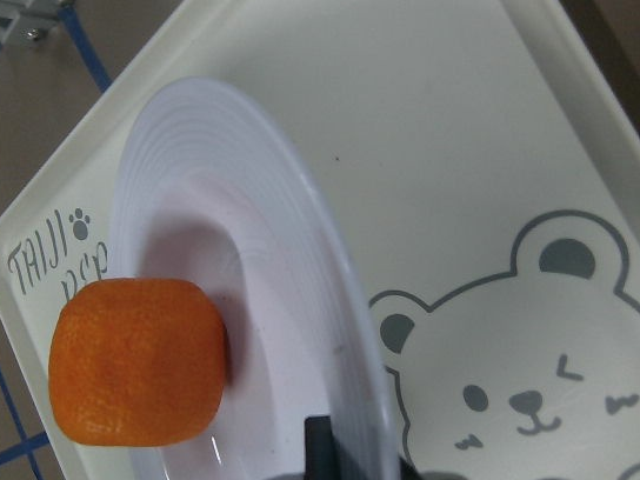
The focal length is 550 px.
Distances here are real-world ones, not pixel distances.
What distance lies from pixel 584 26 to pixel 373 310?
125mm

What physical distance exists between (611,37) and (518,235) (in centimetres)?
6.7

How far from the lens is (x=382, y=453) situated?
0.116m

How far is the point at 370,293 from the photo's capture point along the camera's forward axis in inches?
8.91

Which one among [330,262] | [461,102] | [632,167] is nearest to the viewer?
[330,262]

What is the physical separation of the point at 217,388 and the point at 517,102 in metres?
0.155

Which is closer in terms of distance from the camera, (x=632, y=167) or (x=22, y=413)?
(x=632, y=167)

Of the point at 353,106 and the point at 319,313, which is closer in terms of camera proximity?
the point at 319,313

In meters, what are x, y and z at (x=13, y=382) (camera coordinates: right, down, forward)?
(-0.234, 0.109, 0.407)

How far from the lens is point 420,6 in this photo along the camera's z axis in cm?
19.9

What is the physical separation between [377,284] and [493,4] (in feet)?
0.359

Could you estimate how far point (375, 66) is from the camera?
0.693 feet

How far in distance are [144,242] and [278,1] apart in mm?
119

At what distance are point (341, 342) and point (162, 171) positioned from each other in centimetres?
12.2

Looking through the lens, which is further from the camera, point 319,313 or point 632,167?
point 632,167

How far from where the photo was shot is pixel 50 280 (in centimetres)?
35.4

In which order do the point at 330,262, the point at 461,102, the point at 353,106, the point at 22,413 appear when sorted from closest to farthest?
the point at 330,262 < the point at 461,102 < the point at 353,106 < the point at 22,413

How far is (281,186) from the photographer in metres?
0.136

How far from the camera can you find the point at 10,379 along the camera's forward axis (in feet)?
1.345

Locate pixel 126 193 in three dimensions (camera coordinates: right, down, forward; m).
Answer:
(-0.086, -0.021, 0.242)

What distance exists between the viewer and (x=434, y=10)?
19.7cm

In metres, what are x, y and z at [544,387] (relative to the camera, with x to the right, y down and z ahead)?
(0.079, 0.052, 0.194)

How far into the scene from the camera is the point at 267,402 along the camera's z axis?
0.215 m
